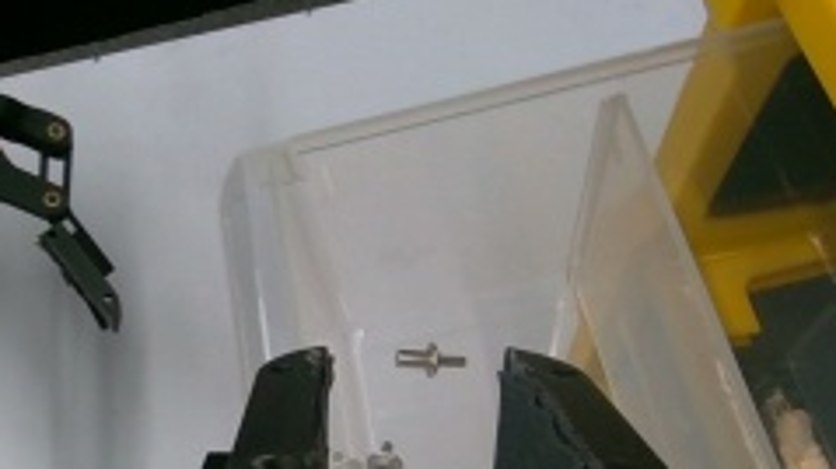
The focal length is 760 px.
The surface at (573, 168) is 17.5 cm above the table.
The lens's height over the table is 31.7 cm.
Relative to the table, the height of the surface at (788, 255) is 12.5 cm.
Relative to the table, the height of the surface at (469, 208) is 16.7 cm.
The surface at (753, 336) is 12.0 cm above the table.
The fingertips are 21.2 cm off the table.
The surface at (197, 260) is 0.0 cm above the table.
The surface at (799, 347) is 11.9 cm above the table.
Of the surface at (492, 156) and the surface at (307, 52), the surface at (492, 156) is higher.
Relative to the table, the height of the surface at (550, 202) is 16.3 cm.
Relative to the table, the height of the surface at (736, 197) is 14.9 cm.
